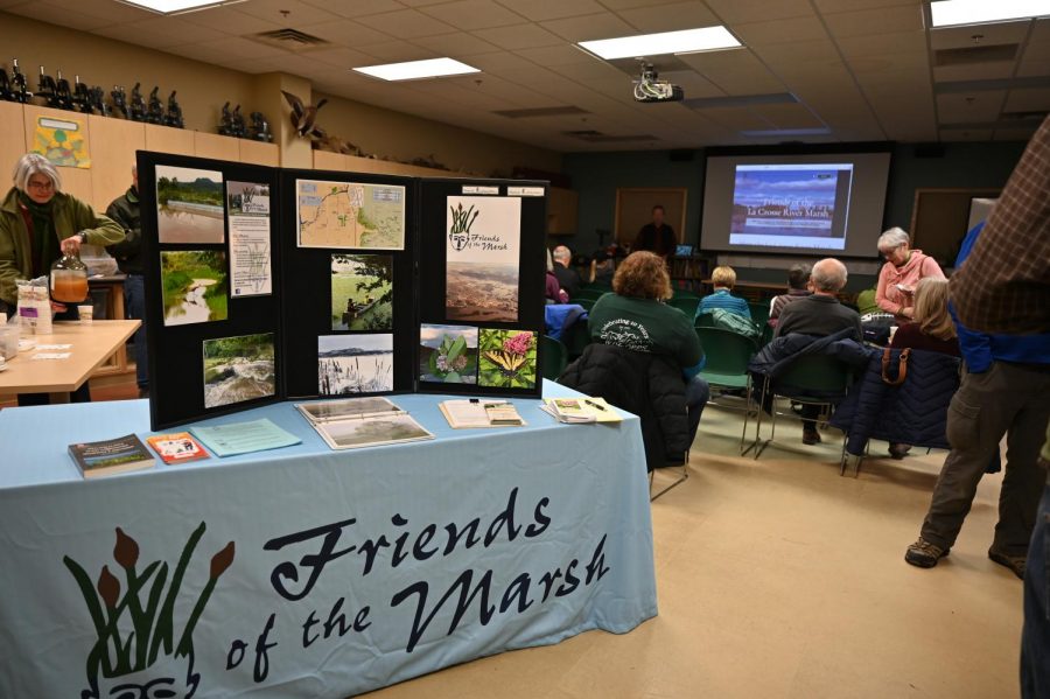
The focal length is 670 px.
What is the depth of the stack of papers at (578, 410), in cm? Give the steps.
Edge pixels: (544, 409), (615, 408)
True size: about 22.0 cm
Size in the image = sqrt((615 - 544)^2 + (409 - 408)^2) = 71 px
Depth = focal length * true size / size in the image = 670 * 22.0 / 71 = 207.6 cm
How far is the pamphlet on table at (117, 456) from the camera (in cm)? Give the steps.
Edge pixels: (74, 462), (149, 449)
True size: about 16.5 cm
Size in the image = sqrt((149 - 74)^2 + (462 - 449)^2) = 76 px
Depth = focal length * true size / size in the image = 670 * 16.5 / 76 = 145.5 cm
